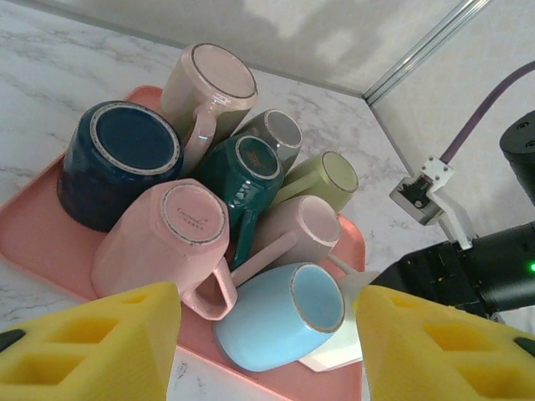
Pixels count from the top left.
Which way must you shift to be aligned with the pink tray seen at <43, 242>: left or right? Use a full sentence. From the hand's current position, the pink tray seen at <43, 242> is to the left.
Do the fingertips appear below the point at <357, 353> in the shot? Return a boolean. False.
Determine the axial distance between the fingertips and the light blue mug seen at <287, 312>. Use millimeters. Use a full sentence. Moving straight along its axis, the tool tip reaches the level of the light blue mug seen at <287, 312> after 102 mm.
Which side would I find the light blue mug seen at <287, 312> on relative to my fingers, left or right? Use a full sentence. With respect to the fingers, the light blue mug seen at <287, 312> is located on the right.
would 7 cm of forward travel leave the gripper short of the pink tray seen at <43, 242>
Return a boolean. true
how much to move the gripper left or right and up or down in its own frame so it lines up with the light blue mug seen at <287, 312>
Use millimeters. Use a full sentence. Aligning the claw with the light blue mug seen at <287, 312> in the end effector's frame takes 13 mm right and 121 mm down.
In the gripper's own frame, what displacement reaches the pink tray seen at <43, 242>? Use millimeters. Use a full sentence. The fingertips will meet the pink tray seen at <43, 242> after a gripper-frame move of 182 mm left, 86 mm down and 138 mm forward.
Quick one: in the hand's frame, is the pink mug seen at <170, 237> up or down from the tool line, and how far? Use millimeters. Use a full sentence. The up/down offset of the pink mug seen at <170, 237> from the tool axis, in the tool frame, is 48 mm down.
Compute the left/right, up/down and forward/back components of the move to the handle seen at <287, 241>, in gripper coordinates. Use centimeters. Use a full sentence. In the end effector's own frame, reaching the handle seen at <287, 241> takes a move of 1.5 cm right, 10.9 cm down and 17.3 cm forward.
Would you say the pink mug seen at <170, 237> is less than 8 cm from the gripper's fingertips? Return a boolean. false
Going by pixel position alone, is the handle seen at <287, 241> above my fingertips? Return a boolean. True.
